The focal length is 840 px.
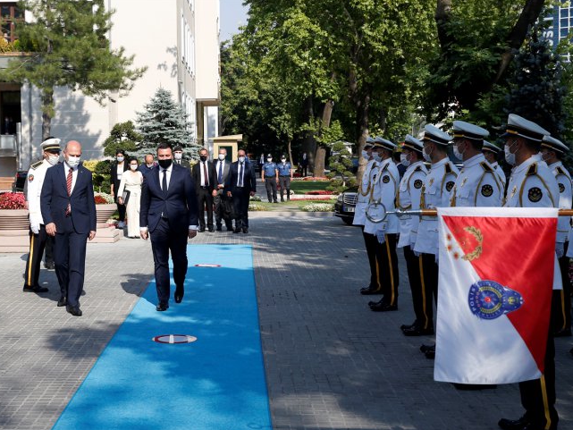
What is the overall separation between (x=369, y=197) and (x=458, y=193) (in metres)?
3.20

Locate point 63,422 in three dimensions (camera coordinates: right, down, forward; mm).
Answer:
(-1590, 1481, 5992)

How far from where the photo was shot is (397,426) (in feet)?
19.3

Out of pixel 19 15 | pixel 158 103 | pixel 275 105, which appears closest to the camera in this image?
pixel 158 103

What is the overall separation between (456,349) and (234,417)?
6.29ft

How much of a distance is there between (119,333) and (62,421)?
10.5 ft

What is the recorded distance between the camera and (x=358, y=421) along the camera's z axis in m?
5.98

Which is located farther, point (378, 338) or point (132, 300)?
point (132, 300)

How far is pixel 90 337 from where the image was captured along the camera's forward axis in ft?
29.3

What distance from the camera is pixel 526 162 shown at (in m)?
6.19

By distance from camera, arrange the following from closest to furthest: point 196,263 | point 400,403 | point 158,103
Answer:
1. point 400,403
2. point 196,263
3. point 158,103

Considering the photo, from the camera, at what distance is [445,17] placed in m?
19.3

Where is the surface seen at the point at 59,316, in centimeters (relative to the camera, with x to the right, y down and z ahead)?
(-274, 123, 1011)

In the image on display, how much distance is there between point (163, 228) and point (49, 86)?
970 inches

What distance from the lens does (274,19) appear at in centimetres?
4384

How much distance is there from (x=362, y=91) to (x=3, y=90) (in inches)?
823

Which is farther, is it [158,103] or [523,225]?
[158,103]

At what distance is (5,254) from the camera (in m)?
16.8

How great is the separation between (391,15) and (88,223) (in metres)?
30.5

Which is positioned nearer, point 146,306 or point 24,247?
point 146,306

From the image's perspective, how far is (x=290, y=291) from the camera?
12.0 meters

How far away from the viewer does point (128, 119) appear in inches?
1539

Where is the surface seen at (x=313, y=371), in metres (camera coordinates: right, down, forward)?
(0.24, 1.39, 7.45)
